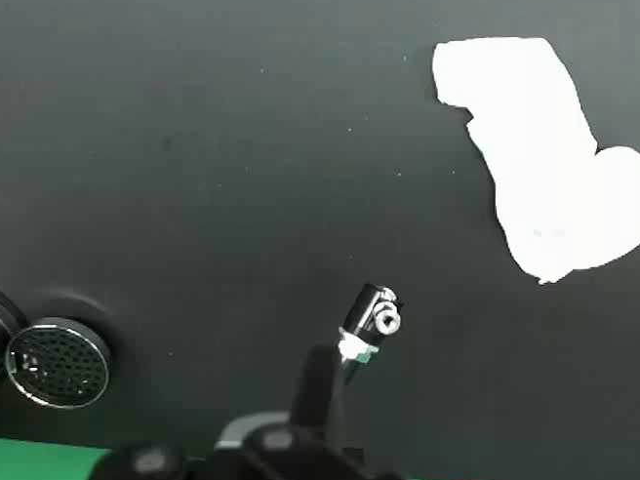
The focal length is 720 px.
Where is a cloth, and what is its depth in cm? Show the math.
Location: (541, 164)
Edge pixels: (501, 37), (606, 263)
Apparent size = sqrt((606 - 501)**2 + (263 - 37)**2) = 249 px
Real size ~ 22.2 cm
Distance = focal length * real size / apparent size = 720 * 22.2 / 249 = 64.2 cm
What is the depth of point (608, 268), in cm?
65.8
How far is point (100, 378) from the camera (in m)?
0.654
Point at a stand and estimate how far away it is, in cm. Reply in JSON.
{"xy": [367, 317], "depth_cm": 49.3}
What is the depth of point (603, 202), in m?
0.623
